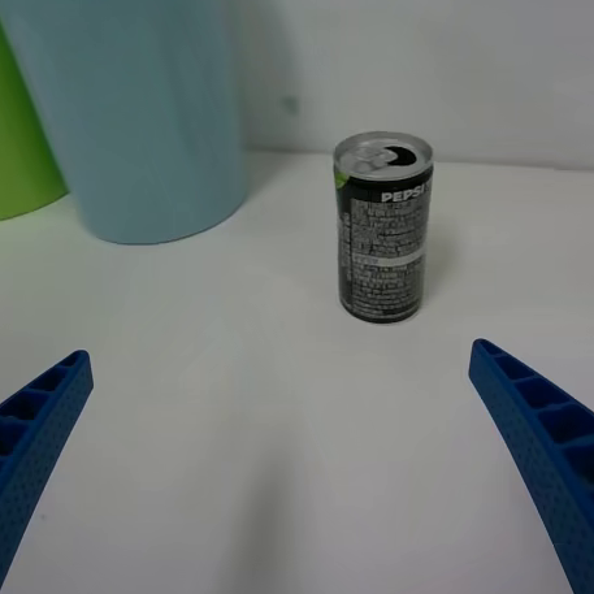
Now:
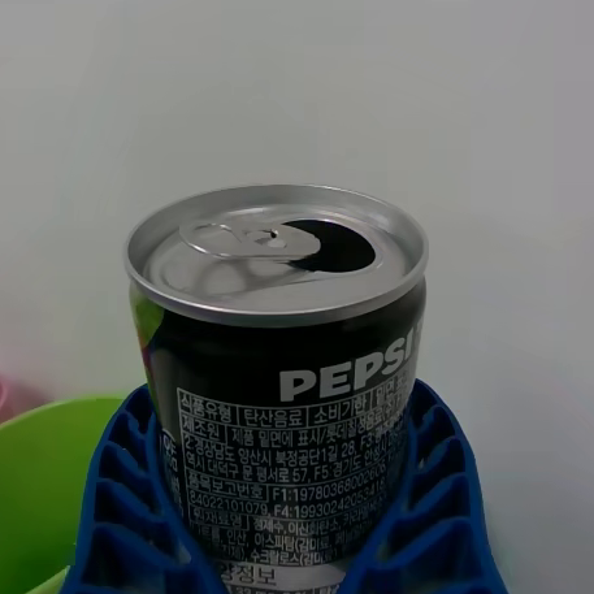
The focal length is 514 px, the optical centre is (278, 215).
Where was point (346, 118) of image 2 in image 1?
out of view
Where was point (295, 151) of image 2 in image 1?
out of view
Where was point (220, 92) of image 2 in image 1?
out of view
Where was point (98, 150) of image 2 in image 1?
out of view
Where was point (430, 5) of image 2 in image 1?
out of view
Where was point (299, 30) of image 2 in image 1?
out of view
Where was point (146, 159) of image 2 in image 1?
out of view
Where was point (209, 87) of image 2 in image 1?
out of view
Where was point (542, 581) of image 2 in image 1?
[274, 12]
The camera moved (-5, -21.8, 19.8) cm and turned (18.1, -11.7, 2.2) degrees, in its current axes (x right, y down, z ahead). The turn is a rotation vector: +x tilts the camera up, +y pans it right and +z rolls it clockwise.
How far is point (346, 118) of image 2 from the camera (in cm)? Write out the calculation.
Same point in image 1: out of view, so can't triangulate
Estimated depth ≈ 23.9 cm
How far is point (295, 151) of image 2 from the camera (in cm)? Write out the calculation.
Same point in image 1: out of view, so can't triangulate
Estimated depth ≈ 25.5 cm
